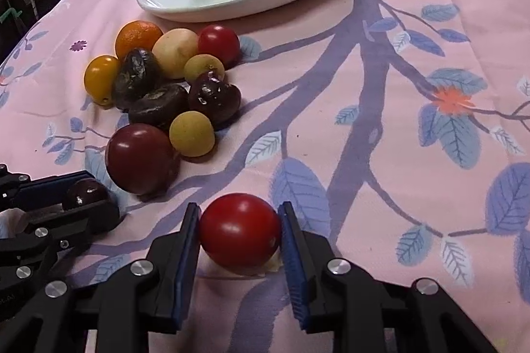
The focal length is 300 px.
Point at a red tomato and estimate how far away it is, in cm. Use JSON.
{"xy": [239, 230], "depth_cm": 10.0}
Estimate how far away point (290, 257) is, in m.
0.087
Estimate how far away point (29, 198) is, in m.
0.143
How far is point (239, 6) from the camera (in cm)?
22.3
